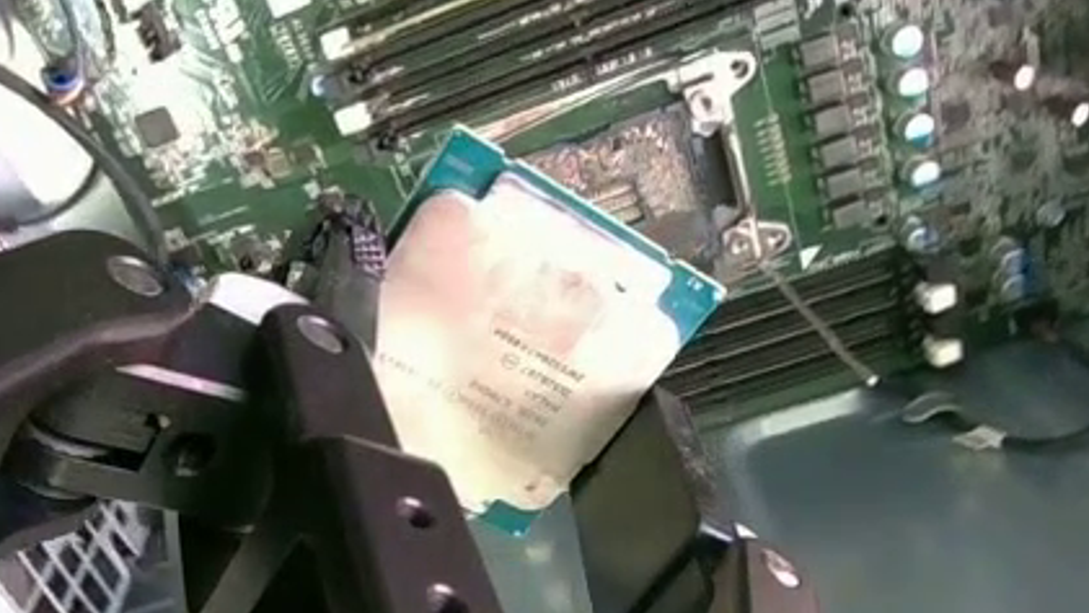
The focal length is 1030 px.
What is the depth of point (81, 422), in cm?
10.3
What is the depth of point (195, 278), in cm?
33.8
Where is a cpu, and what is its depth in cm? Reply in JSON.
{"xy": [544, 322], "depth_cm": 14.8}
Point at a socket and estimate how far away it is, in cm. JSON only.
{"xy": [632, 153], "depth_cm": 31.1}
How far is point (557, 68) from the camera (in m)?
0.30
